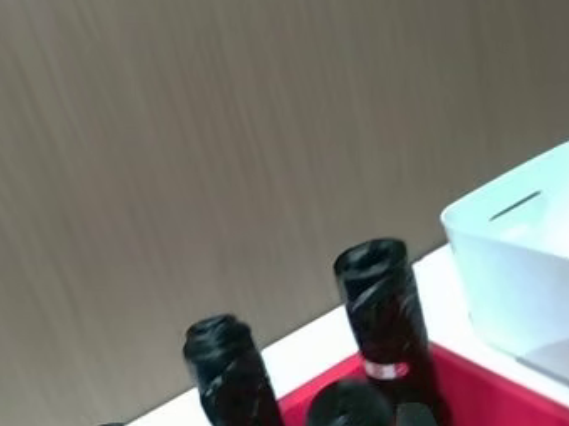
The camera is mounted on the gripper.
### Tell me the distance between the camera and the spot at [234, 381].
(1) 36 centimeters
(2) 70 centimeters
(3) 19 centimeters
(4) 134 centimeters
1

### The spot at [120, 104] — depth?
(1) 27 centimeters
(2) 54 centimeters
2

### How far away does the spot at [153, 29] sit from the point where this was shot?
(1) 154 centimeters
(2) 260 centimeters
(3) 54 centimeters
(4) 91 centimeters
3

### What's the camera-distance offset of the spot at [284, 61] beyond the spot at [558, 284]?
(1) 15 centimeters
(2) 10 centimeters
1

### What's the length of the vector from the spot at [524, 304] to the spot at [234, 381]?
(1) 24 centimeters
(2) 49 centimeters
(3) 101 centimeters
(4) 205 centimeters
1

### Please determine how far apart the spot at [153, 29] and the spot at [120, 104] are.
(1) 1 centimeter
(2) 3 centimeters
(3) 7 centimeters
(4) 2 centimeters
3

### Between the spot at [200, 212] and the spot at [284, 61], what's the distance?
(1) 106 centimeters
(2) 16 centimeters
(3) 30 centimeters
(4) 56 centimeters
2

